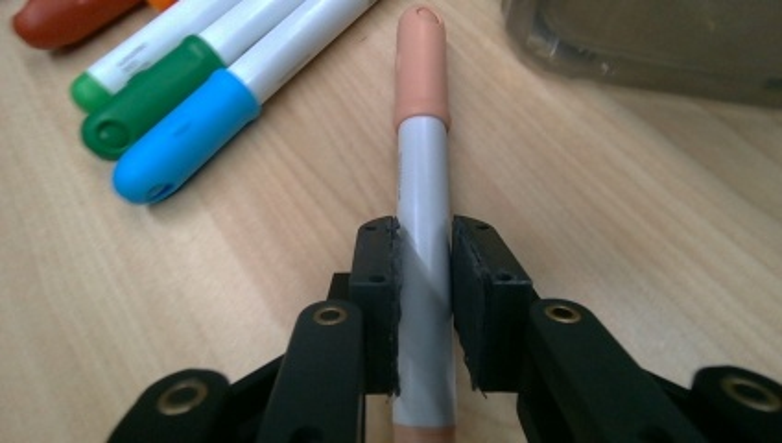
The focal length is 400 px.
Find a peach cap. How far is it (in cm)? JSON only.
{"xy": [421, 82], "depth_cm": 11.0}
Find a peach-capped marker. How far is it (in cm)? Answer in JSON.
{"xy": [425, 403], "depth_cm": 7.9}
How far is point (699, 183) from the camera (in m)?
0.125
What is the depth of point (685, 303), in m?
0.112
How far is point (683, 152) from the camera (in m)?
0.129
